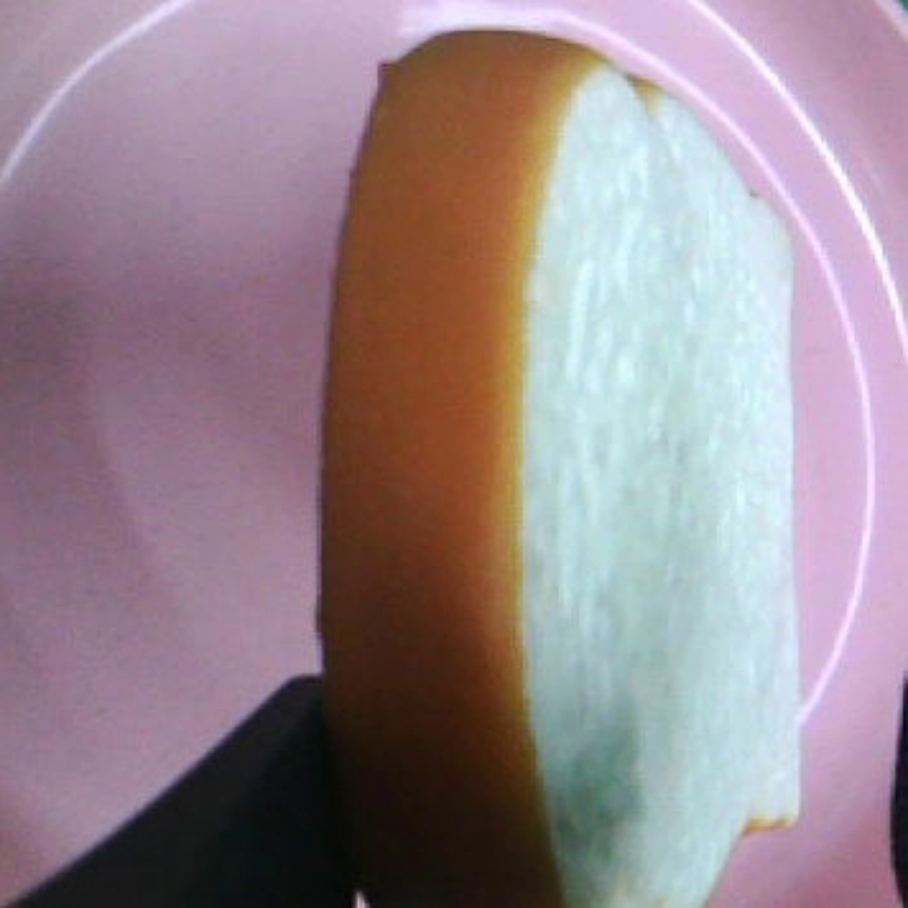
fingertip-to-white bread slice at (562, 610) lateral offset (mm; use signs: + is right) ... -5
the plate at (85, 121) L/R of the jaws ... left
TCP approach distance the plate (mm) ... 86
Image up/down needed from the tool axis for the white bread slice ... up
